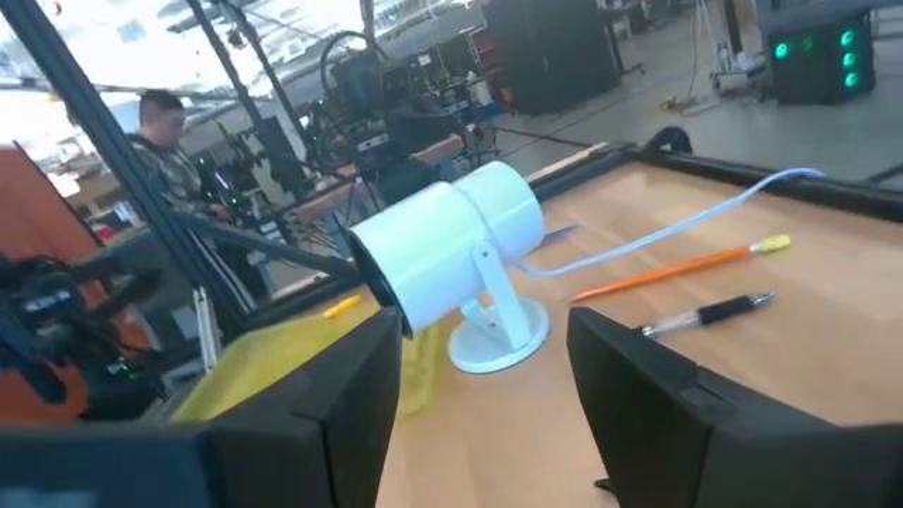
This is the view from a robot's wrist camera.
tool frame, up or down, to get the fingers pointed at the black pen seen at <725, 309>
Down.
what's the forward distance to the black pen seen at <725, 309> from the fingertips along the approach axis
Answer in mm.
210 mm.
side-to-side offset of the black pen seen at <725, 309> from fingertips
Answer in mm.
198 mm right.
